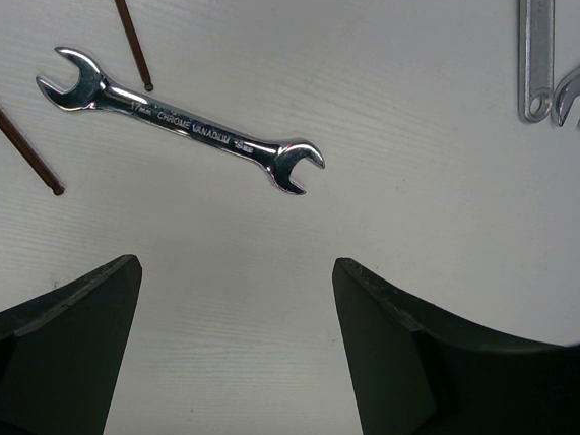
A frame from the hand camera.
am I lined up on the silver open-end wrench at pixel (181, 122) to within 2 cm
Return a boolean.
False

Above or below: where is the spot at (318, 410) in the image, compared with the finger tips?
Below

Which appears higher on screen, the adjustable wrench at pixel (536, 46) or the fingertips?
The adjustable wrench at pixel (536, 46)

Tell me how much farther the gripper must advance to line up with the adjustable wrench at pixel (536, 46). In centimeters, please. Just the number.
19.6

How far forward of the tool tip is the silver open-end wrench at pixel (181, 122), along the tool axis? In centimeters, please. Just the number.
11.9

